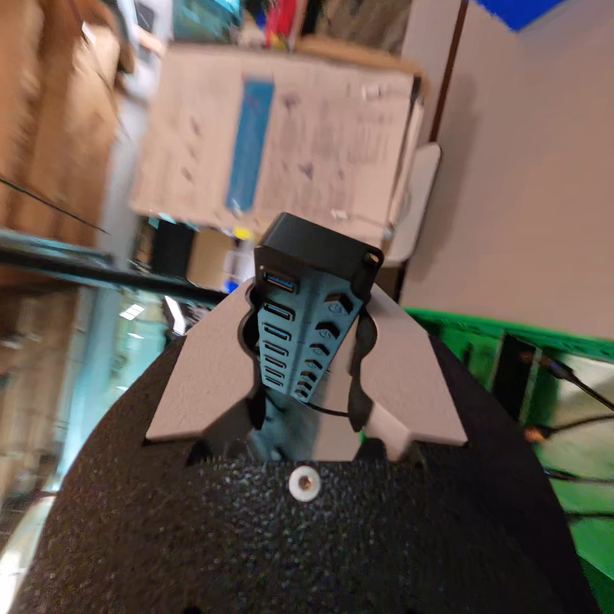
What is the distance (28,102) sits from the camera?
3.65m

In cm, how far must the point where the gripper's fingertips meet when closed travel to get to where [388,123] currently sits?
40.1

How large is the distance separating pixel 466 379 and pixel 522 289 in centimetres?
33.8

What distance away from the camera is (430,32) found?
565 millimetres

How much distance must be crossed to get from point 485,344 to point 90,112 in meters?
7.32

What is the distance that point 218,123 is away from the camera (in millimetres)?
432

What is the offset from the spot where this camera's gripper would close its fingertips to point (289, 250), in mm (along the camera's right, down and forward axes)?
(-6, -6, -60)

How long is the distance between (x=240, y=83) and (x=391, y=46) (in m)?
2.40

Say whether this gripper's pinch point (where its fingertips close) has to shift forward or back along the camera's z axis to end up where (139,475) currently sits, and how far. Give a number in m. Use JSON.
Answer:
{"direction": "back", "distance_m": 0.098}

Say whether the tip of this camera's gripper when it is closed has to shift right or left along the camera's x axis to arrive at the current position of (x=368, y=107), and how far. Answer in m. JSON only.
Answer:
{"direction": "right", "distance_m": 0.099}

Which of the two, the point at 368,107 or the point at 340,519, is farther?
the point at 368,107

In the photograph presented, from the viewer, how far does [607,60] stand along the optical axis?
293 millimetres

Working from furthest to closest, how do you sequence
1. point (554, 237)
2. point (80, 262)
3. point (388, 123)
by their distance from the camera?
point (80, 262) > point (388, 123) > point (554, 237)

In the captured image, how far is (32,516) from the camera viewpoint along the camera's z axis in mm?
4737

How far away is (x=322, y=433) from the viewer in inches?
26.13

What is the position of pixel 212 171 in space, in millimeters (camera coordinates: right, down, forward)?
(-160, -228, 435)

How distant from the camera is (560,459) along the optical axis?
26.5cm

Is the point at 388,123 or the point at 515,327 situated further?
the point at 388,123

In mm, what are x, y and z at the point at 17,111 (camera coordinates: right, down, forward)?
(-3272, -2212, 2914)

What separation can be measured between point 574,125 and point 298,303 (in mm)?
438

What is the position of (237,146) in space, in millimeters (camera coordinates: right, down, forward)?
(-115, -267, 428)

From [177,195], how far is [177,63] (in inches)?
8.93

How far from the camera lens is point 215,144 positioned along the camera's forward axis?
0.43 metres

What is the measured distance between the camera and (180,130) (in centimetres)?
44.3

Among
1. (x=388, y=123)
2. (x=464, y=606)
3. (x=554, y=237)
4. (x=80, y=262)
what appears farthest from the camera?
(x=80, y=262)

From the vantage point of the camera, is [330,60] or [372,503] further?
[330,60]

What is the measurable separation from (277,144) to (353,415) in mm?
460
